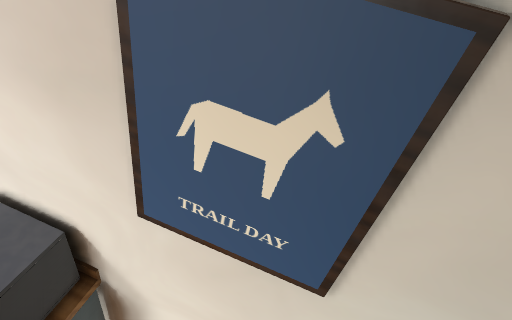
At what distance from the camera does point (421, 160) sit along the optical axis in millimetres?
433

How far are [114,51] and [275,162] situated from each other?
302 mm

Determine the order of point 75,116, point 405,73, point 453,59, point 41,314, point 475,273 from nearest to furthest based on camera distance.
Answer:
point 453,59, point 405,73, point 475,273, point 75,116, point 41,314

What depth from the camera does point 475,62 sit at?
0.332 m

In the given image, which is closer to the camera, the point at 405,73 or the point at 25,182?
the point at 405,73

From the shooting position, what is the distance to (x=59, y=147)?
70.9cm

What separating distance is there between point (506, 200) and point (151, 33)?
1.705 ft

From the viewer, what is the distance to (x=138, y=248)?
85.4 cm

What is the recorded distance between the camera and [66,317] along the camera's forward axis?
3.130 feet

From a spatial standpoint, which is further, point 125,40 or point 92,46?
point 92,46

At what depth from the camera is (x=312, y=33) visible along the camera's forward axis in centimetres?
37.1

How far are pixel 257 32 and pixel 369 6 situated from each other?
0.421 feet

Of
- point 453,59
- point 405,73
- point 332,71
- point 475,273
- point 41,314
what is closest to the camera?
point 453,59

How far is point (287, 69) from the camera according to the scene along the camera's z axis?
1.333ft

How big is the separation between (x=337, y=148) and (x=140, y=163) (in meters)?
0.372

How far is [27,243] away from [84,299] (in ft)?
0.936

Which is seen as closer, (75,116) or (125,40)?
(125,40)

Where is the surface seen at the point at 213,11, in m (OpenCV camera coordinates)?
(-0.052, -0.180, 0.396)

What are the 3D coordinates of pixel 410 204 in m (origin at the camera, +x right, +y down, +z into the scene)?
(0.227, 0.065, 0.480)

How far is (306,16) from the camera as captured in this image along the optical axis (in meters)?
0.362

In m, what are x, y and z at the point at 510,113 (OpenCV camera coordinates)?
(0.283, -0.052, 0.363)

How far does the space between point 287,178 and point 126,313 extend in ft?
3.254

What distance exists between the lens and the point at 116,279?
1026mm
